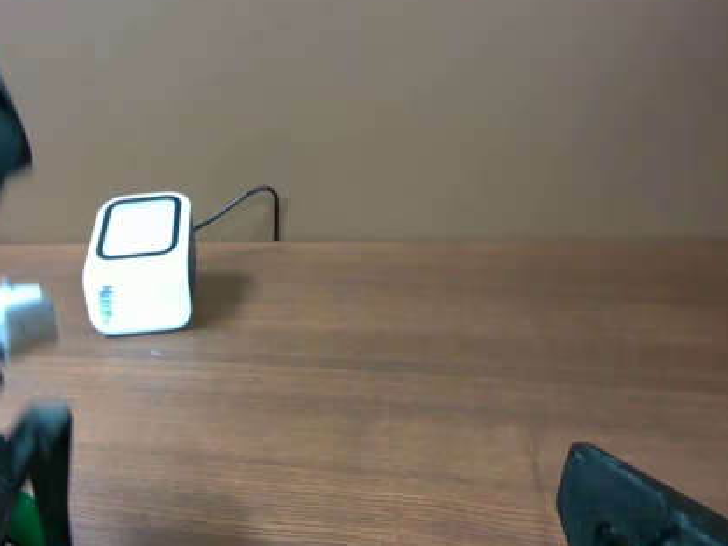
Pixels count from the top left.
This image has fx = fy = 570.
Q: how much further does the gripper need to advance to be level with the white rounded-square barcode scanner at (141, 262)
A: 0.365 m
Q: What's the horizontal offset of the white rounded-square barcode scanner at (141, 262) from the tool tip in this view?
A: 0.125 m to the left
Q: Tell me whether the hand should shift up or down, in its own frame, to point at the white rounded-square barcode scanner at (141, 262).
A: down
